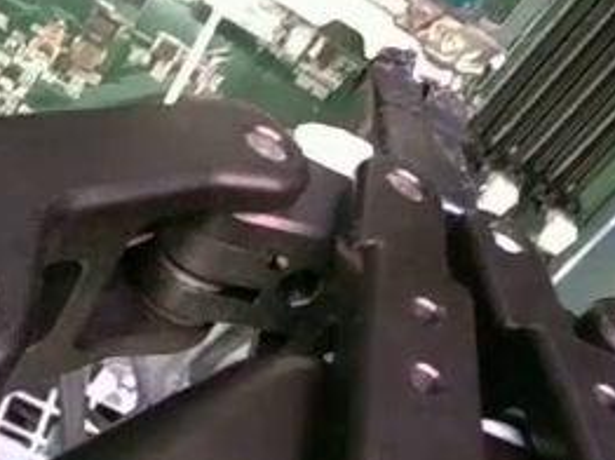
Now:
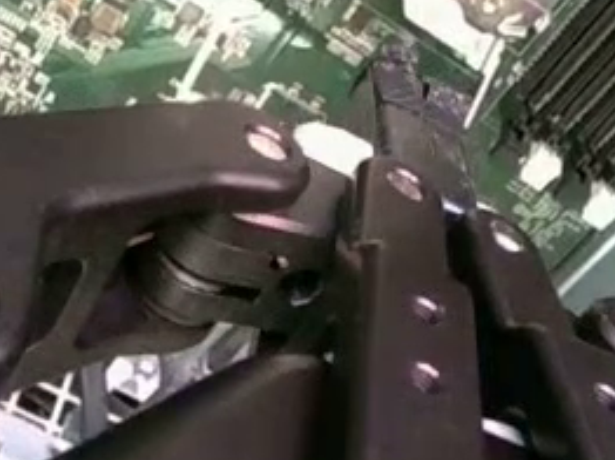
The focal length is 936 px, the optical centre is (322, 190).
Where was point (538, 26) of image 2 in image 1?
[494, 64]
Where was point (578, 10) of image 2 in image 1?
[532, 48]
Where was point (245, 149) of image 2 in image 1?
on the gripper
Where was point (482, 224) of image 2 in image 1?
on the gripper
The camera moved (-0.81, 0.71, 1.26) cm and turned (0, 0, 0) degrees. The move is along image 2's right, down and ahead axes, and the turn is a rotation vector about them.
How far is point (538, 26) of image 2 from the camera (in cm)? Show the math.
Same point in image 1: (494, 64)
Lens distortion: small
Corrected for the turn = (494, 64) rotated by (0, 0, 0) degrees = (494, 64)
Disparity in x = 494 - 538 = -44 px
Pixels from centre = 494 - 322 = 172 px
Depth = (focal length * move right - pixels from centre * move ahead) / disparity = (936 * (-0.81) - 172 * 1.26) / (-44) = (-758.16 - 216.72) / (-44) = -974.88 / (-44) = 22.2 cm
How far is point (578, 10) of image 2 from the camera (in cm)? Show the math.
Same point in image 1: (532, 48)
Lens distortion: small
Corrected for the turn = (532, 48) rotated by (0, 0, 0) degrees = (532, 48)
Disparity in x = 532 - 578 = -46 px
Pixels from centre = 532 - 322 = 210 px
Depth = (focal length * move right - pixels from centre * move ahead) / disparity = (936 * (-0.81) - 210 * 1.26) / (-46) = (-758.16 - 264.6) / (-46) = -1022.76 / (-46) = 22.2 cm
